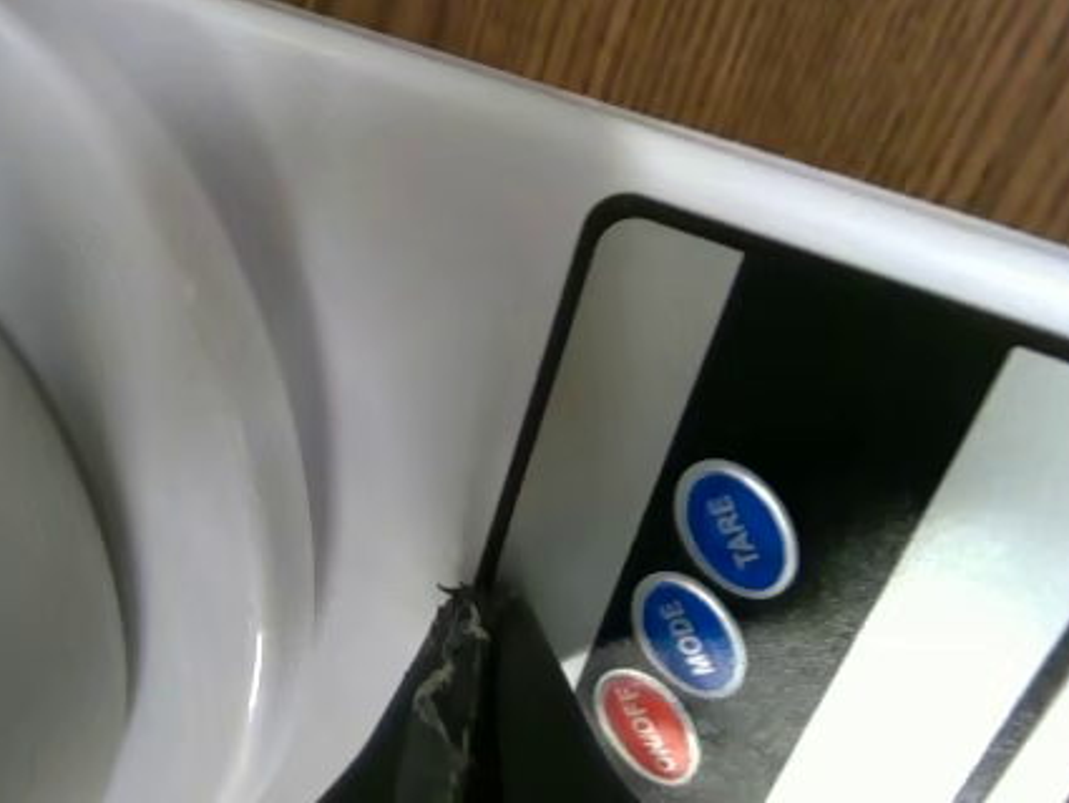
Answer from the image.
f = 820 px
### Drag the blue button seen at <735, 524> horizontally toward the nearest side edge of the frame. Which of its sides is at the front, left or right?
right

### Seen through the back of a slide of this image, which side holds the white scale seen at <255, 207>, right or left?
right

